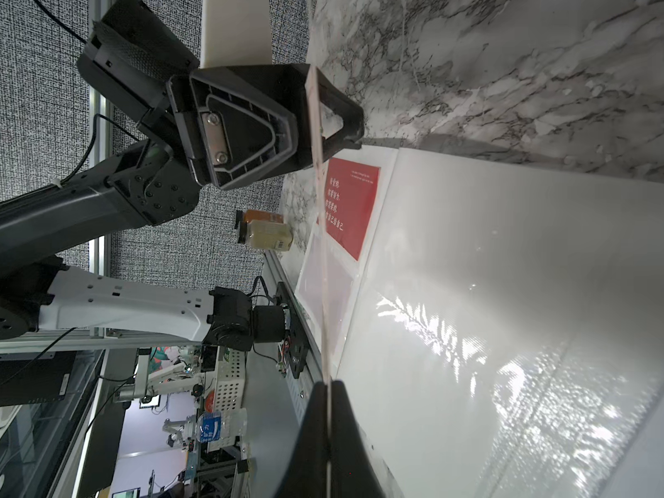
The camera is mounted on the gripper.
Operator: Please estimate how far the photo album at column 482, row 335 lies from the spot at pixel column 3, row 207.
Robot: About 43.0 cm
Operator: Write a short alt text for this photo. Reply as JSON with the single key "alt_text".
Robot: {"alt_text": "A black robot gripper beside a glossy open book on a marble-patterned surface, with a lab in the background"}
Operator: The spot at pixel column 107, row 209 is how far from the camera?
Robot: About 26.3 cm
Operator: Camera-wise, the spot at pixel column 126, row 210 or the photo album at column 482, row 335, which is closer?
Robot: The photo album at column 482, row 335
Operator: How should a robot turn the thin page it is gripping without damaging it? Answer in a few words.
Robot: Slowly and gently, without creasing it
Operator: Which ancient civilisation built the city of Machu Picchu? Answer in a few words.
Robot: The Inca
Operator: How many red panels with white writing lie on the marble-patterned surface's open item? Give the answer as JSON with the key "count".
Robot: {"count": 1}
